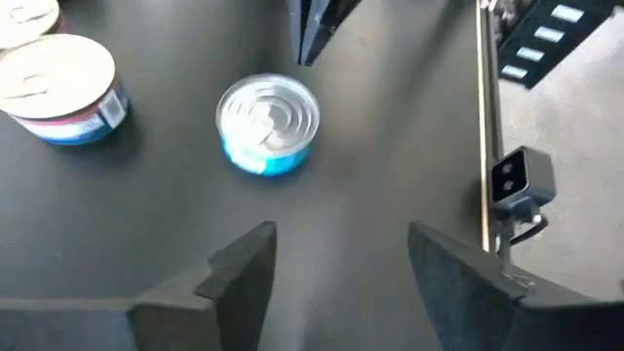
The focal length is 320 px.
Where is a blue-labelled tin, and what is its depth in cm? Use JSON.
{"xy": [63, 97], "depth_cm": 23.6}
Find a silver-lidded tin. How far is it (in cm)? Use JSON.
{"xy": [267, 110], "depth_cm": 26.6}
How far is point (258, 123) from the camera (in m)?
0.260
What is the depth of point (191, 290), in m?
0.061
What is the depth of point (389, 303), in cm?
24.6
